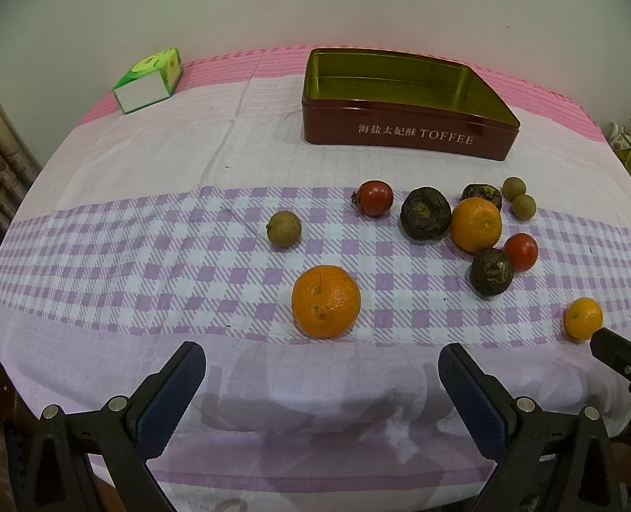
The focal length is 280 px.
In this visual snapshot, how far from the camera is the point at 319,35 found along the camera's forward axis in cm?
41.5

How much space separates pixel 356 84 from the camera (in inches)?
13.44

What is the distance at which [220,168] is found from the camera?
25.2cm

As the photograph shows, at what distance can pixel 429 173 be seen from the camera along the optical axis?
0.242 meters

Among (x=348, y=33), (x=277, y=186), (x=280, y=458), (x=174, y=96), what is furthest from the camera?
(x=348, y=33)

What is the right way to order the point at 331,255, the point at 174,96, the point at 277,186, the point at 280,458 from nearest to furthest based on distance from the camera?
1. the point at 280,458
2. the point at 331,255
3. the point at 277,186
4. the point at 174,96

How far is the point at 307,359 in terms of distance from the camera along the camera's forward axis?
14.2 centimetres

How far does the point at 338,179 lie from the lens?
238 mm

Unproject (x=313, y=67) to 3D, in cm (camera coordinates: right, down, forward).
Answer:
(-0.4, -27.0, 33.3)

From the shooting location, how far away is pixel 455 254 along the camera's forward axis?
19.7 cm

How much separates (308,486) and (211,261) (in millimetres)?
165

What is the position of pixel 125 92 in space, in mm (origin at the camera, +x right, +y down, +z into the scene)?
(-316, -274, 324)

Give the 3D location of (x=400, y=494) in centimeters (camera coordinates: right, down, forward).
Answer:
(4.3, 12.2, 9.9)

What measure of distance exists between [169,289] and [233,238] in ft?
0.207

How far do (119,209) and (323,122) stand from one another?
0.740 ft

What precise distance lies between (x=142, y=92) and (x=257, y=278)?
406 mm

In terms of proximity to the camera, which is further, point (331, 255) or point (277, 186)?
point (277, 186)

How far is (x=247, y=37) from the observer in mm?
417

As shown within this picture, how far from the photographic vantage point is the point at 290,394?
126 millimetres

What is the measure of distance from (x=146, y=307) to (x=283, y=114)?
25.4cm

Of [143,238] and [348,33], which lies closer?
[143,238]

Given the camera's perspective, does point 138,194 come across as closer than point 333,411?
No

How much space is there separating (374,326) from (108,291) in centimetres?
21.6
